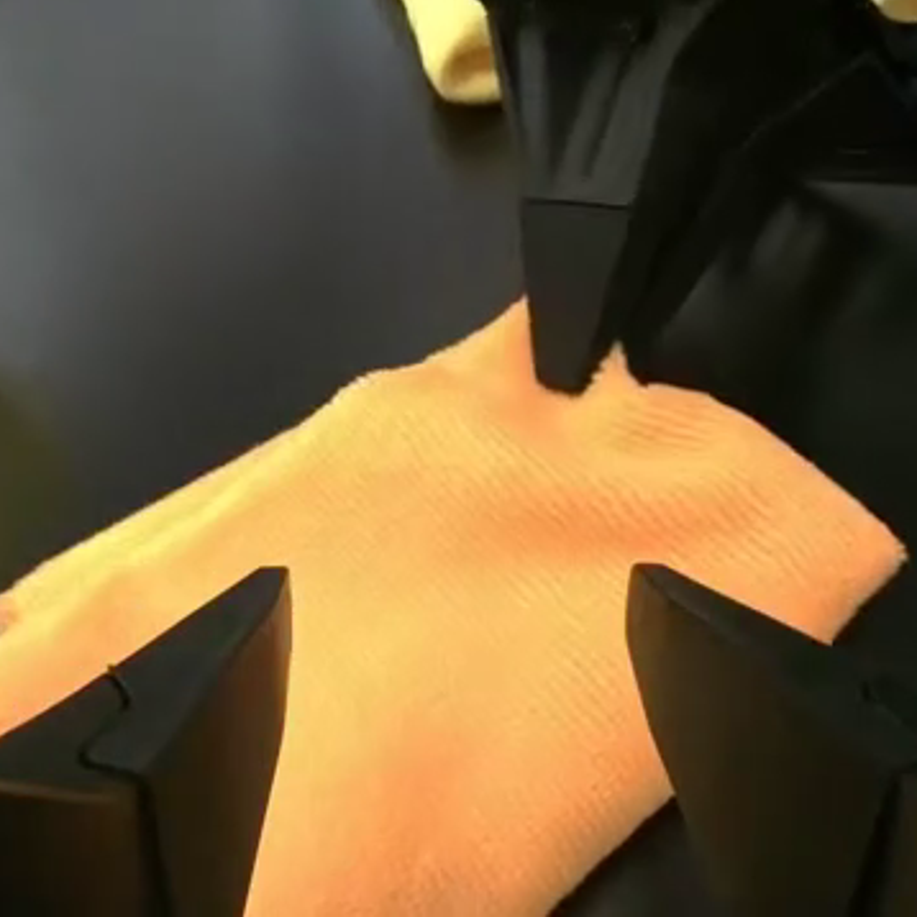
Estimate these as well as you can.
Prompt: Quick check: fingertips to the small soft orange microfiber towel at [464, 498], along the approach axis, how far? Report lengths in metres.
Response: 0.043 metres.

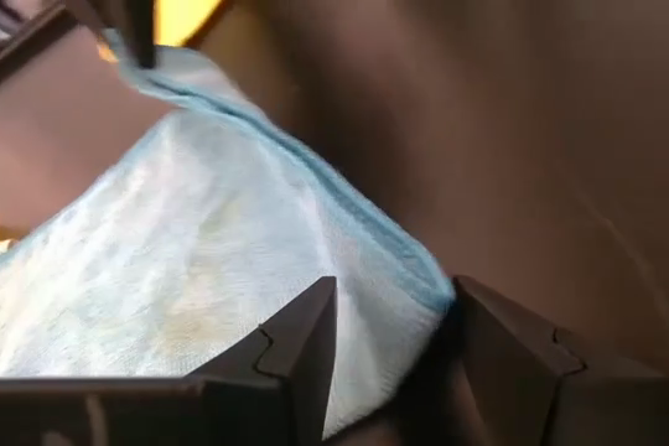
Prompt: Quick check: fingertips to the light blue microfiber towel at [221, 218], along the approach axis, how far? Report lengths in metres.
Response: 0.071 metres.

